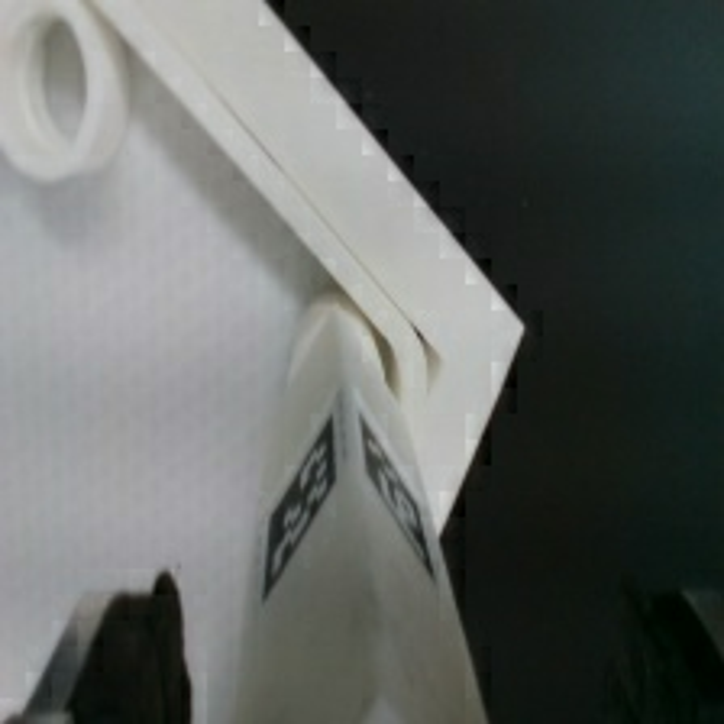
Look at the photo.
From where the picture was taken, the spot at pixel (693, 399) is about 21.2 centimetres away.
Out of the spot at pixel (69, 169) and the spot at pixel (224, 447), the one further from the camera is the spot at pixel (224, 447).
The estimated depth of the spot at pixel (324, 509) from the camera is 8.5 centimetres.
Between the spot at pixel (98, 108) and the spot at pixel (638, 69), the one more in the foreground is the spot at pixel (98, 108).
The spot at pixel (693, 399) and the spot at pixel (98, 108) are 22.8 centimetres apart.
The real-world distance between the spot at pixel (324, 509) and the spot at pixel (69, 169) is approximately 11.6 centimetres.
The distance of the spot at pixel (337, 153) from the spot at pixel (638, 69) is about 11.8 centimetres.
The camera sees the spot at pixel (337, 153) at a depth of 15.7 centimetres.
